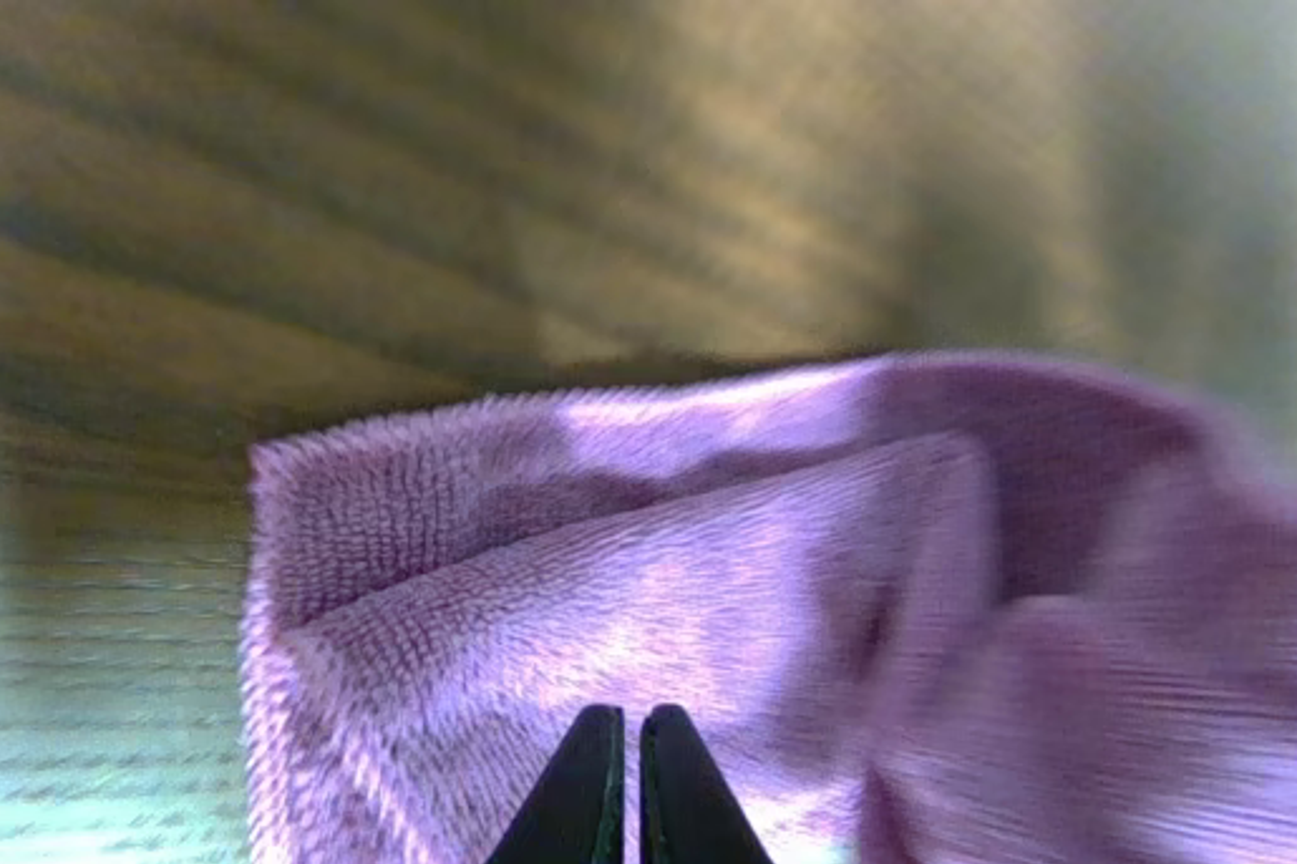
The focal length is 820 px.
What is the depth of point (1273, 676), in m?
0.140
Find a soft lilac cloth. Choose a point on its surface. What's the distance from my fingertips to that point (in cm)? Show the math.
Where the fingertips would meet: pixel (617, 744), depth ~ 9.5 cm
Soft lilac cloth: pixel (1031, 646), depth ~ 16.6 cm
Ahead = object depth - fingertip depth = 16.6 - 9.5 = 7.1 cm
Right of the fingertips ~ 8.4 cm
Down from the fingertips ~ 0.5 cm
Total distance = sqrt(ahead**2 + right**2 + down**2) = sqrt(7.1**2 + 8.4**2 + 0.5**2) = 11.0 cm
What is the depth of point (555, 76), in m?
0.125
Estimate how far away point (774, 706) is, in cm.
16.4
